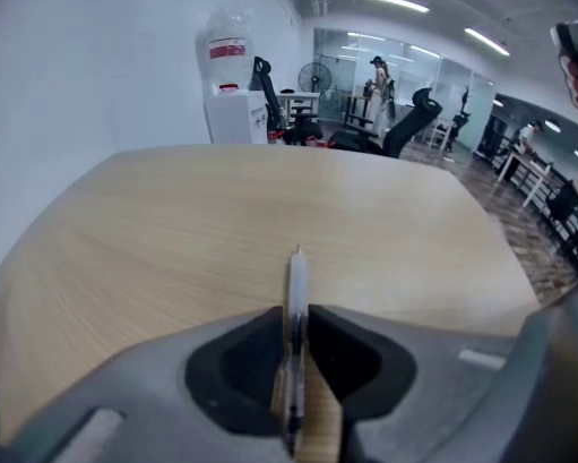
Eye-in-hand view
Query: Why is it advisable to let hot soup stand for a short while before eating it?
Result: Allowing it to cool reduces the risk of burning one's mouth.
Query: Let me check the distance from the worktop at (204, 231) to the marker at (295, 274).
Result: 11.5 centimetres.
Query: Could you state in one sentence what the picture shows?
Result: The picture shows a gripper holding a slim, pen-like object over a pale wooden table, with a room of chairs, desks and people in the background.
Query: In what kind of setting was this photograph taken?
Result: It was taken indoors, in what appears to be an office or a similar workspace.
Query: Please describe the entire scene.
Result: A gripper with dark fingertips holds a slim, pen-like object above a light wood-grain table. Beyond the table are a white water dispenser with a large clear bottle, black office chairs and a standing fan. People can be seen farther back, near glass partitions and other tables.
